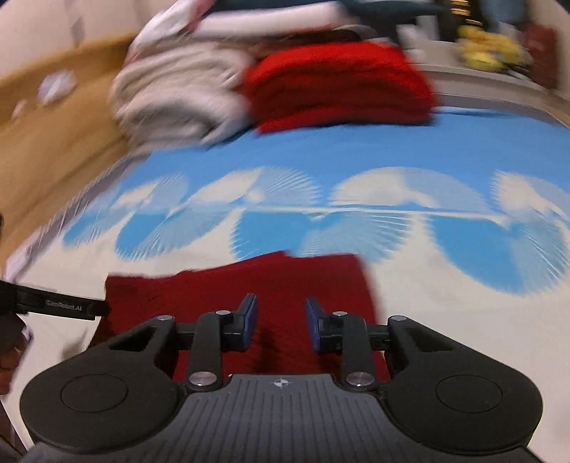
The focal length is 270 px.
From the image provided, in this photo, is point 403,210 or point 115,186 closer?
point 403,210

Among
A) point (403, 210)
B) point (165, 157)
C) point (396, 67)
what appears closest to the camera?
point (403, 210)

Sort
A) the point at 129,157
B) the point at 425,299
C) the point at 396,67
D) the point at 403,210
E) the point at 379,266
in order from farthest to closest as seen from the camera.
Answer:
1. the point at 129,157
2. the point at 396,67
3. the point at 403,210
4. the point at 379,266
5. the point at 425,299

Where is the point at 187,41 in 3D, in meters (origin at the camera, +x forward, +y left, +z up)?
(0.699, 0.341, 0.698)

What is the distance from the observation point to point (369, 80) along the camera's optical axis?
23.83 inches

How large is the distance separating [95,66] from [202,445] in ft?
4.303

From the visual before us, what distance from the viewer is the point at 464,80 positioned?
2.817 ft

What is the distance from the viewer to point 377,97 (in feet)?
2.120

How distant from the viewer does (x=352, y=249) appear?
347mm

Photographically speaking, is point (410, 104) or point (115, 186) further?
point (115, 186)

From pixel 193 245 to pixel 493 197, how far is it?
0.539 m

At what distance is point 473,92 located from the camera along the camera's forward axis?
873 millimetres

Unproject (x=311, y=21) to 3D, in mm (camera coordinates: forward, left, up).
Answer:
(606, -84, 669)

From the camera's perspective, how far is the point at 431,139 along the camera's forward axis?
58.5 centimetres

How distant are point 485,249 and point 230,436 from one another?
1.251 ft

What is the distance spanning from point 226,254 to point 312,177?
0.248 metres

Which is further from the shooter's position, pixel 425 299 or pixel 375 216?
pixel 375 216

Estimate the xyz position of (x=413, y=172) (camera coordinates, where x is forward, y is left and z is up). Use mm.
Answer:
(474, -259, 134)

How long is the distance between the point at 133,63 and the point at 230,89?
18.93 inches

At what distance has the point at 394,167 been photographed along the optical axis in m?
0.504

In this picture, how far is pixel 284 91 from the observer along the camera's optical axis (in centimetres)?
68.9

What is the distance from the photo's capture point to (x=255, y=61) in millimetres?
750

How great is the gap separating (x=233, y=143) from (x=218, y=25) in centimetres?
46.1
